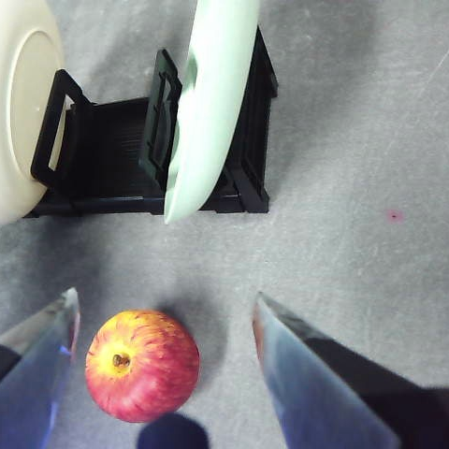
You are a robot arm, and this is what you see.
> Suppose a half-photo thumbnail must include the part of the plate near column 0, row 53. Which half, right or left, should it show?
left
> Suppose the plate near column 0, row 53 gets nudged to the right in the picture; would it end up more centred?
yes
